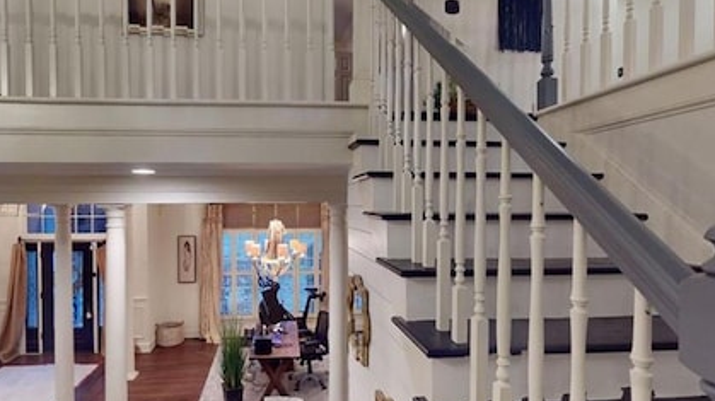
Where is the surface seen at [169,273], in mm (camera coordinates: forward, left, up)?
(7941, 3230, -1259)

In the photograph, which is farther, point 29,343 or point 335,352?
point 29,343

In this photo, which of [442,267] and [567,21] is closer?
[442,267]

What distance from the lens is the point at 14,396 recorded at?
17.3 ft

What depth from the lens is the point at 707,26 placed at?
436 centimetres

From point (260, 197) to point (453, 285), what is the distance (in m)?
2.25

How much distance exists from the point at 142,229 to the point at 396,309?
6.64 meters

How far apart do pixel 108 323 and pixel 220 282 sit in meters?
4.71

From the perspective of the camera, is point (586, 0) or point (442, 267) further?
point (586, 0)

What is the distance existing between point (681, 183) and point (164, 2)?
3.41 m

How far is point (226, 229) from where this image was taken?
811cm

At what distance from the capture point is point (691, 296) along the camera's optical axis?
0.60 meters

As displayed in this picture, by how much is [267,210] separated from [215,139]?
591cm

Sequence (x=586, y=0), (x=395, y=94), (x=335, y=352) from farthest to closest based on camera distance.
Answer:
(x=335, y=352)
(x=586, y=0)
(x=395, y=94)

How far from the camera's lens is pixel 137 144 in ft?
7.38

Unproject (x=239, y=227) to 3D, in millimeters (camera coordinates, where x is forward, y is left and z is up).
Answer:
(8169, 2061, -476)

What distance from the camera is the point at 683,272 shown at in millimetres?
638

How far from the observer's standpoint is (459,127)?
4.12ft

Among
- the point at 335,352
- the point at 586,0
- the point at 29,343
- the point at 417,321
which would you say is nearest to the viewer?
the point at 417,321

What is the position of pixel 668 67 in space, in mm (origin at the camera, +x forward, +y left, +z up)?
(1855, -1090, 471)

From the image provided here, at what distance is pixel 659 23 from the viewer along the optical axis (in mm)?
1981

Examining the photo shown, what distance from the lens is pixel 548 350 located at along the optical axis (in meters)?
1.31

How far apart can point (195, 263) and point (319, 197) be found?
533 cm
